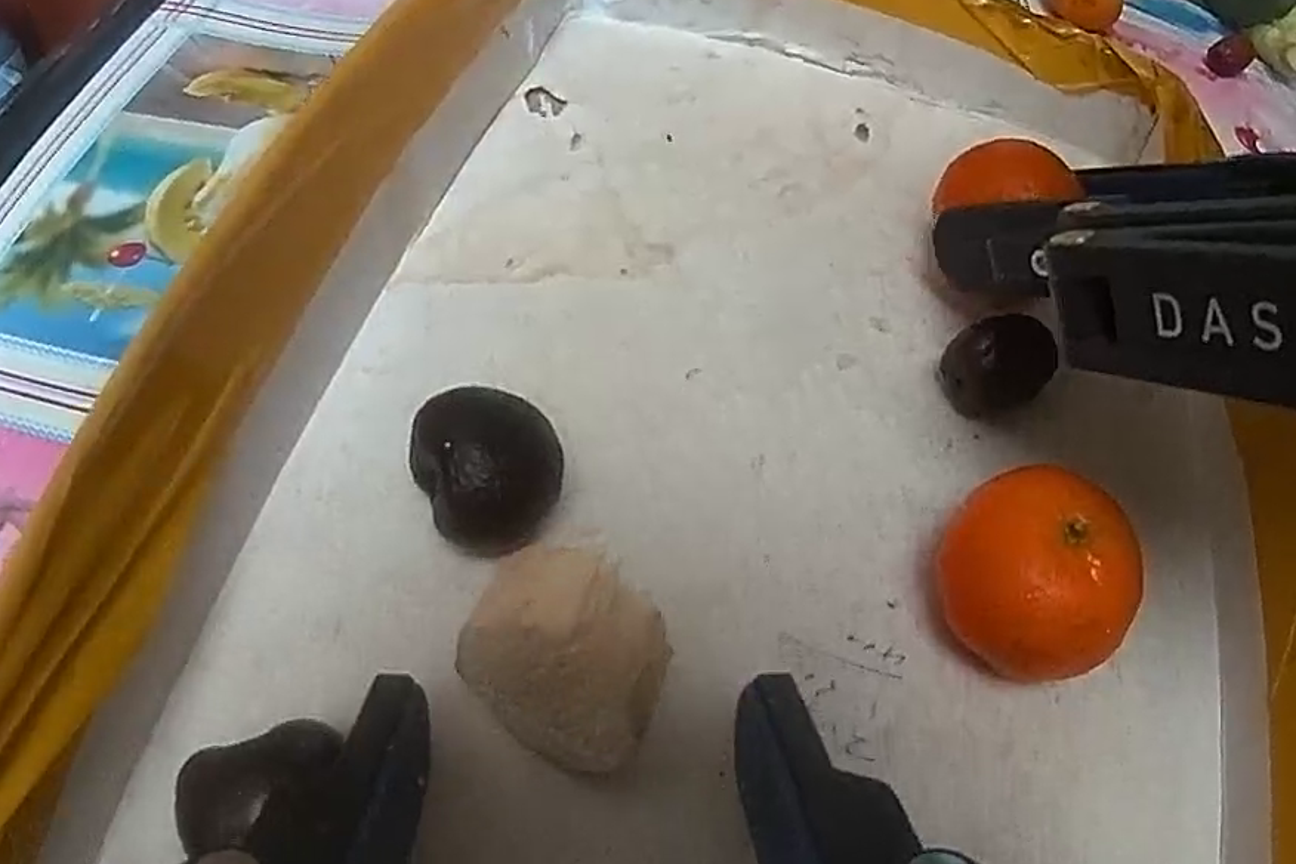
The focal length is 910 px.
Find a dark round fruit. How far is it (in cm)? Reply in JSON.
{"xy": [486, 468], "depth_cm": 13.6}
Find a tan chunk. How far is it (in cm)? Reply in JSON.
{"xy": [564, 660], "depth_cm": 11.5}
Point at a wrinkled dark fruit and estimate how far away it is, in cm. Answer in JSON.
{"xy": [246, 778], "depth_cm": 10.4}
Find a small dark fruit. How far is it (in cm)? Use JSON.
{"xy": [996, 367], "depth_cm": 16.0}
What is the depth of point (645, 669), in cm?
11.7
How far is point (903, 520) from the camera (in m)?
0.16
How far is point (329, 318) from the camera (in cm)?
16.0
